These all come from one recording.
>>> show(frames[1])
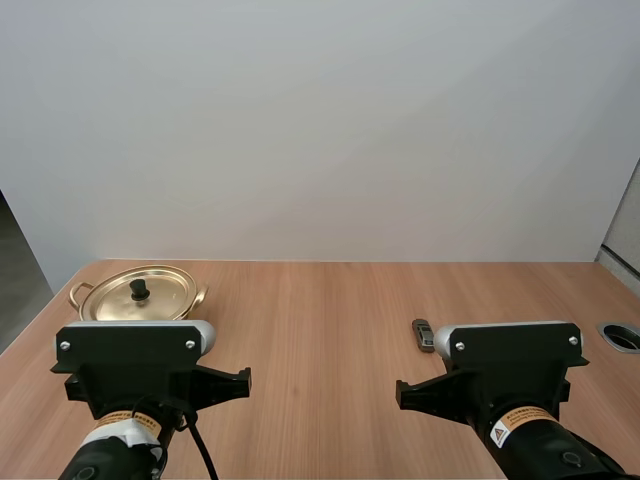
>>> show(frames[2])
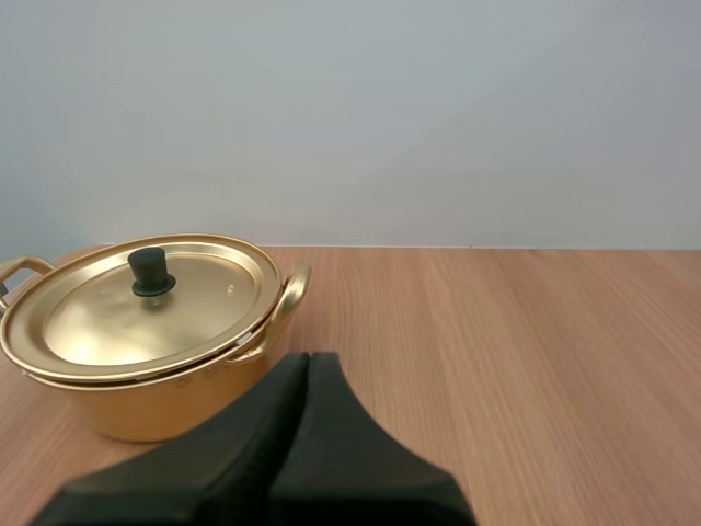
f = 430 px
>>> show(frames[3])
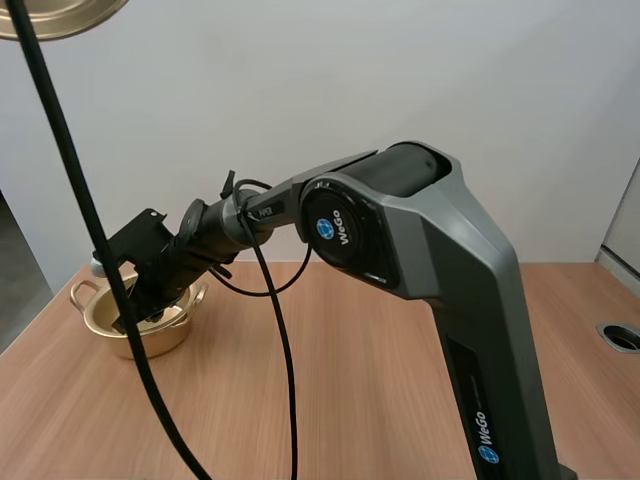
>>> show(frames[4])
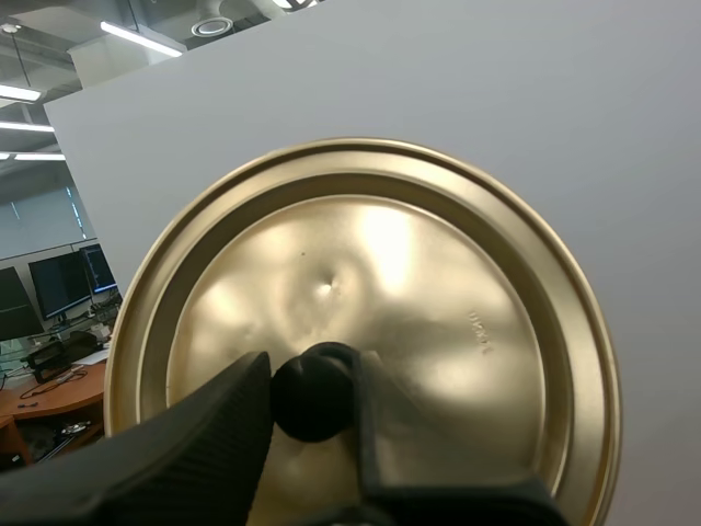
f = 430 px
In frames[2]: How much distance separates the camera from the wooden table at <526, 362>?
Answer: 32.7 centimeters.
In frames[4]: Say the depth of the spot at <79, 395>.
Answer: 202.6 centimeters.
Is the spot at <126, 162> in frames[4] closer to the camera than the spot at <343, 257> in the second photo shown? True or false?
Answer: False.
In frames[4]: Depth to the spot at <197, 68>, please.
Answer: 53.4 centimeters.
